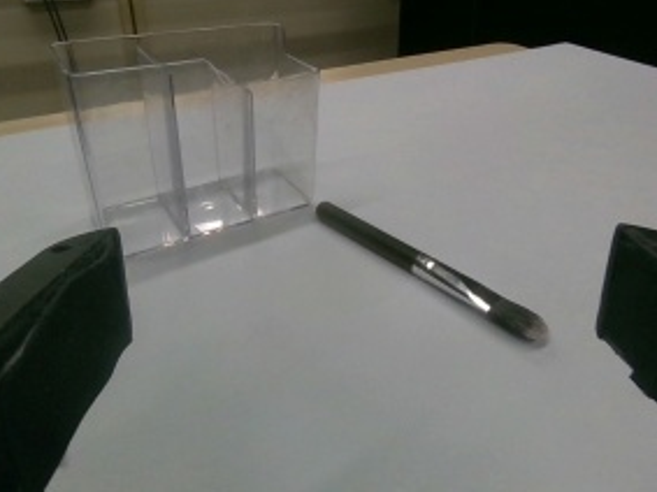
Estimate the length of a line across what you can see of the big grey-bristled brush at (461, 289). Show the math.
Real size ≈ 14.0 cm
Edges: (317, 211), (547, 336)
Apparent size = √((547 - 317)² + (336 - 211)²) = 262 px
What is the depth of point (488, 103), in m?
0.490
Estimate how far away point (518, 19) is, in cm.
137.9
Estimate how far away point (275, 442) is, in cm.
18.5
